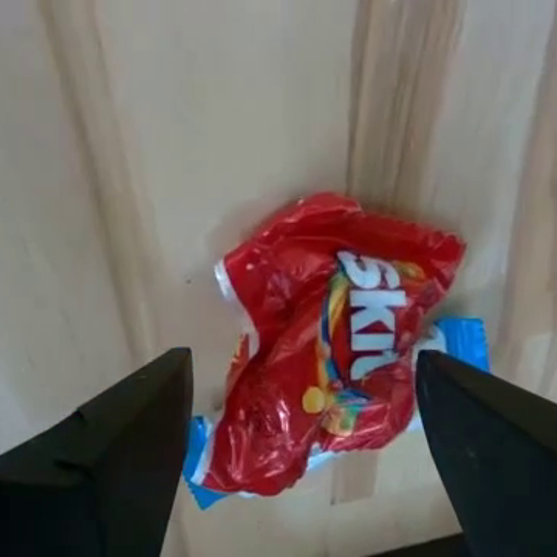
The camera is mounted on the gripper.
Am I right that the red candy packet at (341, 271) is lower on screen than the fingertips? no
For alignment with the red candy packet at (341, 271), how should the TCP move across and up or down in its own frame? 0.7 cm right / 2.0 cm up
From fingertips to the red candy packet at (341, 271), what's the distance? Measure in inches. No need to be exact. 1 inch
